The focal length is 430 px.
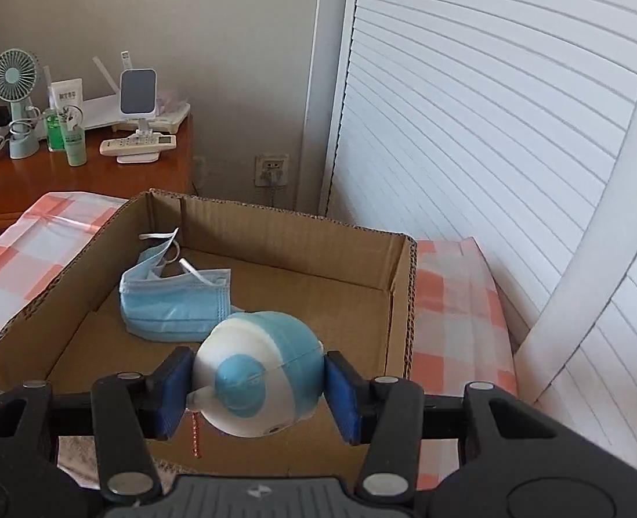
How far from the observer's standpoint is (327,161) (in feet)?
3.493

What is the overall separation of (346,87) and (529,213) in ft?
2.019

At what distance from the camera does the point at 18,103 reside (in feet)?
2.060

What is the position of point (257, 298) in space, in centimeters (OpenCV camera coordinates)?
(-5.3, 3.5, 37.6)

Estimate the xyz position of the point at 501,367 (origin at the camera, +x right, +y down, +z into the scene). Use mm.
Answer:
(168, 96, 360)

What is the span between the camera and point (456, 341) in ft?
1.235

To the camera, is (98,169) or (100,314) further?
(98,169)

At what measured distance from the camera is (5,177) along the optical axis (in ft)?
2.010

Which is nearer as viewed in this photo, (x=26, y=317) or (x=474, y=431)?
(x=474, y=431)

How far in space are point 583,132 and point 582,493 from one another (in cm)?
37.2

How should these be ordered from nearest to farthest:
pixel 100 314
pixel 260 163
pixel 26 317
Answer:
pixel 26 317, pixel 100 314, pixel 260 163

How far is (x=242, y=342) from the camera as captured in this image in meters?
0.119

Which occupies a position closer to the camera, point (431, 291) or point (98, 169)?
point (431, 291)

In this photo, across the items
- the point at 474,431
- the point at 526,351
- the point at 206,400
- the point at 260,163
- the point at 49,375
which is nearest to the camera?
the point at 474,431

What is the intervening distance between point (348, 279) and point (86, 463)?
0.276 m

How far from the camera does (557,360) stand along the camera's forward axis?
32.8cm

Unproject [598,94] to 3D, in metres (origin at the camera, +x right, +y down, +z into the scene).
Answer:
(0.249, -0.139, 0.300)

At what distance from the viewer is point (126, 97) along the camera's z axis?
658 millimetres

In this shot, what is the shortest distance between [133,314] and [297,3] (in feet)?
2.669

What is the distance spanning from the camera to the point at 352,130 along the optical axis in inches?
35.56

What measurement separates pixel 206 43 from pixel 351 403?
93.2 cm

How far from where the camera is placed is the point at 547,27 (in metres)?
0.339

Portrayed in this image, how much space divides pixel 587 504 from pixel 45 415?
0.096m
